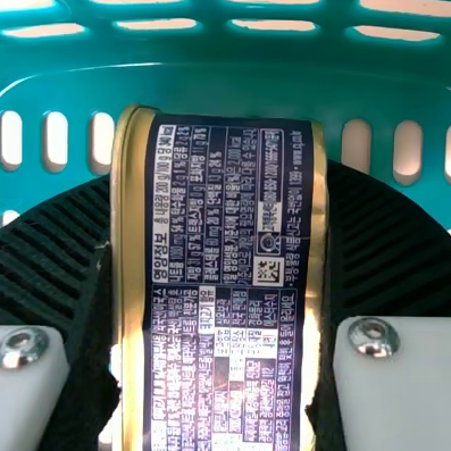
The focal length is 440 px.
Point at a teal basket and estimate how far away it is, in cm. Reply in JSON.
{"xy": [448, 43], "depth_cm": 13.2}
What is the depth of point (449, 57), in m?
0.14
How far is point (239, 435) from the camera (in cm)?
10.6
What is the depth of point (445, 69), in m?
0.14
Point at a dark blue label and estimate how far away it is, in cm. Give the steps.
Location: (228, 191)
Edge pixels: (147, 283), (305, 285)
Size in pixels = sqrt((305 - 147)**2 + (285 - 283)**2) = 158 px
Physical size ~ 3.7 cm
Distance = focal length * physical size / size in pixels = 440 * 3.7 / 158 = 10.3 cm
